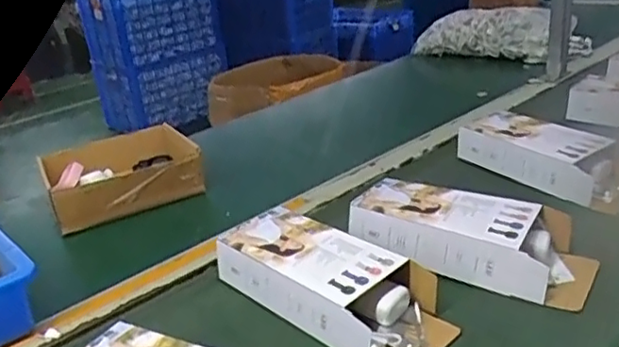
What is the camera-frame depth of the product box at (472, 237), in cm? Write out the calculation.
Edges: (350, 204), (598, 269)
True size parallel to the image plane ≈ 28.3 cm
Apparent size = √((598 - 350)² + (269 - 204)²) = 256 px
Focal length ≈ 620 px
Distance from the camera = focal length · true size / apparent size = 620 · 28.3 / 256 = 68.5 cm
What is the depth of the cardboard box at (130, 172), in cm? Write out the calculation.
Edges: (48, 195), (201, 152)
True size parallel to the image plane ≈ 23.8 cm
Apparent size = √((201 - 48)² + (195 - 152)²) = 159 px
Distance from the camera = focal length · true size / apparent size = 620 · 23.8 / 159 = 92.8 cm
